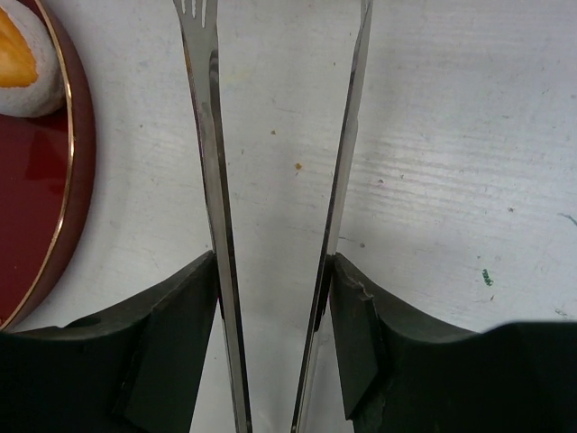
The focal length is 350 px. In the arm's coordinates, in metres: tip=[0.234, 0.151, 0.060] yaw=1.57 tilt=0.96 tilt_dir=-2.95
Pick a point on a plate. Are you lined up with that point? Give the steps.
Plate: pixel (49, 151)
Going straight down, the gripper lands at: (300, 255)
Offset right in the image ≈ -0.170 m
Offset up in the image ≈ 0.066 m
Image right, in the arm's axes = (cos(yaw), sin(yaw)) = (cos(1.57), sin(1.57)) = (0.001, 1.000)
Image up, in the arm's axes = (-sin(yaw), cos(yaw)) = (-1.000, 0.001)
Move = offset right · image right + offset up · image up = -0.170 · (0.001, 1.000) + 0.066 · (-1.000, 0.001) = (-0.066, -0.170) m
Target = tip + move = (0.234, 0.151) + (-0.066, -0.170) = (0.168, -0.019) m
Distance to move = √((-0.066)² + (-0.170)²) = 0.182 m
Lined up (within 0.02 m)? 0.182 ≥ 0.02, so no
